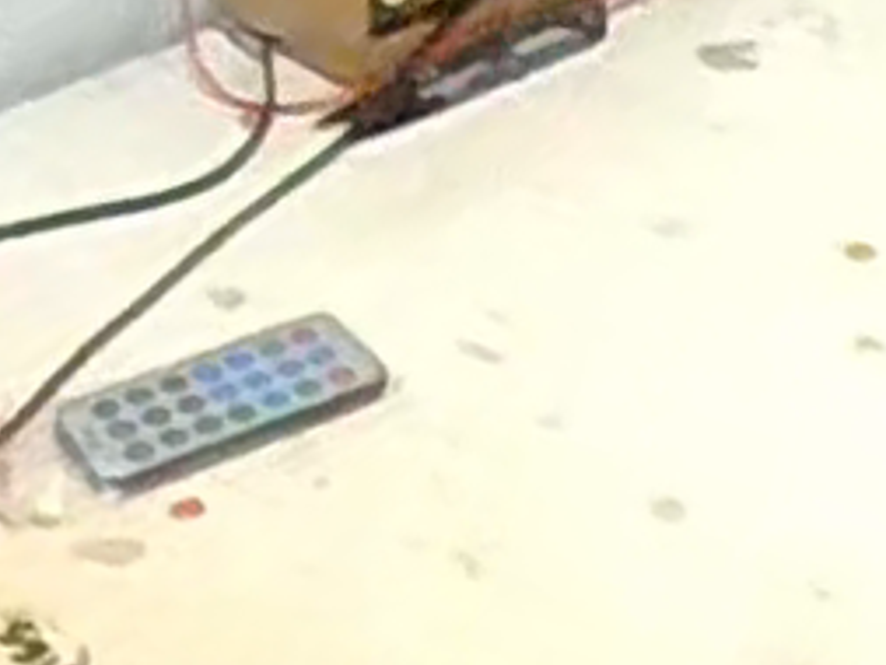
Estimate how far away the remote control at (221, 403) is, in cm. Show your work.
Opposite edges: (67, 458), (368, 346)
Actual span across the line of sight ≈ 8.8 cm
Span in pixels = √((368 − 67)² + (458 − 346)²) = 321 px
Focal length ≈ 2350 px
Depth = focal length × actual span ÷ span in pixels = 2350 × 8.8 ÷ 321 = 64.4 cm
